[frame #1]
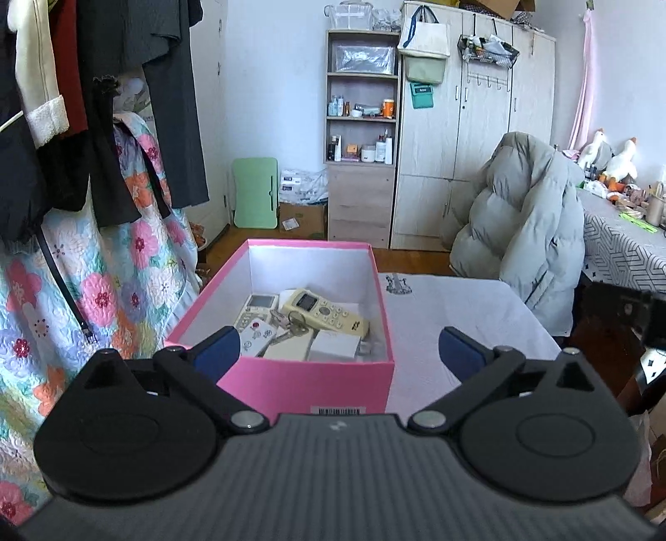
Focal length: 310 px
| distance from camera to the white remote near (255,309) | 46.7 centimeters |
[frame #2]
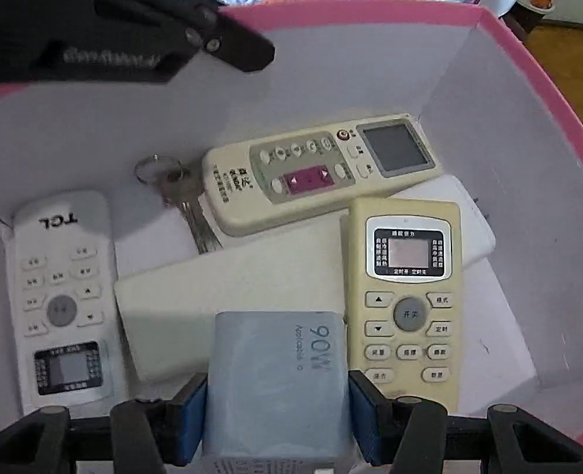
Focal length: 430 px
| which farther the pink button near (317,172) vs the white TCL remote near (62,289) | the pink button |
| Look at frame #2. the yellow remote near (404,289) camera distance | 19.9 centimeters |
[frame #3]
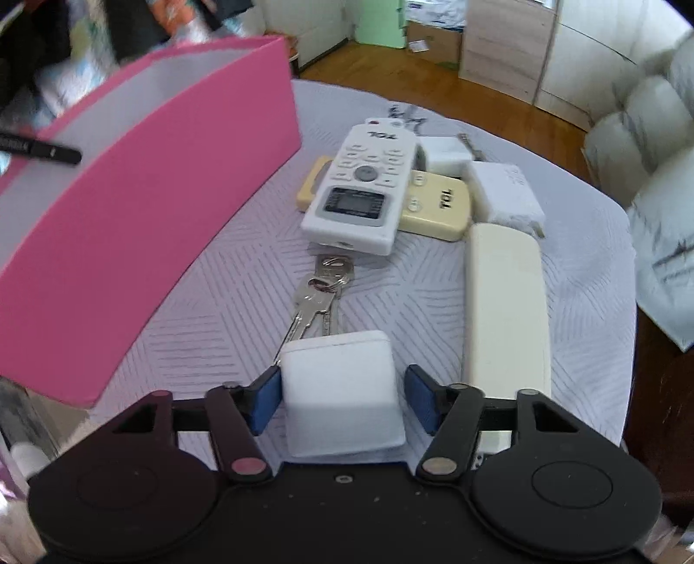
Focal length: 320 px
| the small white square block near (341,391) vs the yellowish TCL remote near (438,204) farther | the yellowish TCL remote |
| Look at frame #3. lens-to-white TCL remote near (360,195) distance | 19.4 centimeters |
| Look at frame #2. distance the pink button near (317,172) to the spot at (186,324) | 11.0 centimeters |
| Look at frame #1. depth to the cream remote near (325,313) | 43.6 centimeters |
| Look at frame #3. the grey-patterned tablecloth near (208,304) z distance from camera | 19.6 centimeters |
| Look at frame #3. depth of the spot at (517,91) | 128.5 centimeters |
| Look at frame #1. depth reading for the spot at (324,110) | 186.8 centimeters |
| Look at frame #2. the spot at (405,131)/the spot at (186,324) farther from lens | the spot at (405,131) |
